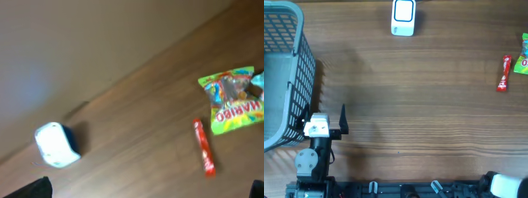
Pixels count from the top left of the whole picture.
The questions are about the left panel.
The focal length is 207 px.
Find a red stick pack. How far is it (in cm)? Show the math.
Pixel: (204, 147)
Edges: (197, 118), (212, 175)
Apparent size = sqrt((212 - 197)^2 + (175 - 118)^2) = 59 px
Real size ≈ 14.9 cm
Depth = focal length * real size / apparent size = 207 * 14.9 / 59 = 52.3 cm
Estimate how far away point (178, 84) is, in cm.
63.5
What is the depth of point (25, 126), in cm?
69.2
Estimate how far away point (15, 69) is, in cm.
51.6
